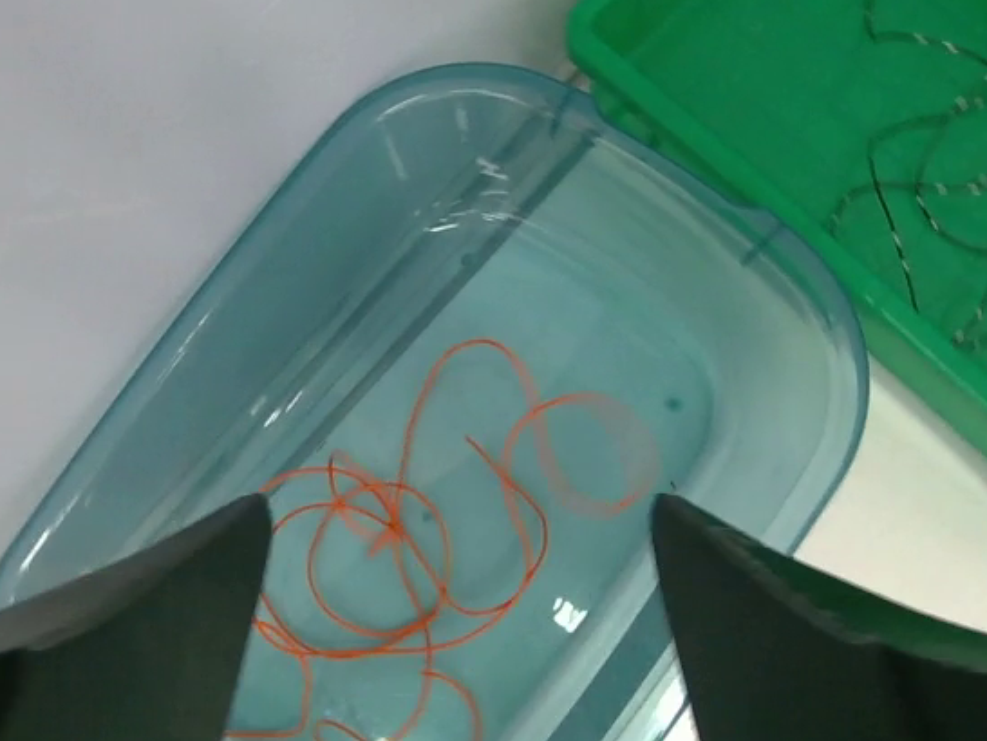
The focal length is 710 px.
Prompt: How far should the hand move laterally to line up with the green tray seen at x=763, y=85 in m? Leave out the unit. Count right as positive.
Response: 0.169

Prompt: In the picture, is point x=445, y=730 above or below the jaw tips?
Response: below

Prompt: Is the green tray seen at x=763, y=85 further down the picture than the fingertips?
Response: no

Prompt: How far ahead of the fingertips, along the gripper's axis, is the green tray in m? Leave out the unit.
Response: 0.288

